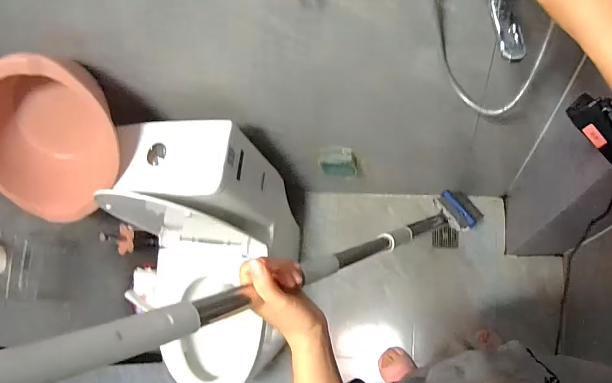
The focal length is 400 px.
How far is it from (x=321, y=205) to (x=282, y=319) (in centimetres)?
107.9

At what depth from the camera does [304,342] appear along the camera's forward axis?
0.389 meters

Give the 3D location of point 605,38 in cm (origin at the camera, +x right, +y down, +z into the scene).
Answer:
(23.2, -12.2, 23.4)

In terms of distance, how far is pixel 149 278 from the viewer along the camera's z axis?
3.697ft

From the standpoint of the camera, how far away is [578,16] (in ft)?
0.793

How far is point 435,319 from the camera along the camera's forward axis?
1.176m

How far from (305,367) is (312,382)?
0.063ft

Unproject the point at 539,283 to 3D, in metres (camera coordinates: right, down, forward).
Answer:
(0.725, 0.307, 1.090)

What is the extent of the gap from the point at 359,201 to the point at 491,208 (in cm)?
46.5

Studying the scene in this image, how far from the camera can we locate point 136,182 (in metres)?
0.848

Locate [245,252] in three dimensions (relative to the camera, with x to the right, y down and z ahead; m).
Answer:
(-0.168, 0.165, 1.076)

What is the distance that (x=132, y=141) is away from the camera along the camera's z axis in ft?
3.610

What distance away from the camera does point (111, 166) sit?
809 mm

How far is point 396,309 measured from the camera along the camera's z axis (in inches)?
48.35

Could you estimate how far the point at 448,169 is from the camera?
1.139 meters
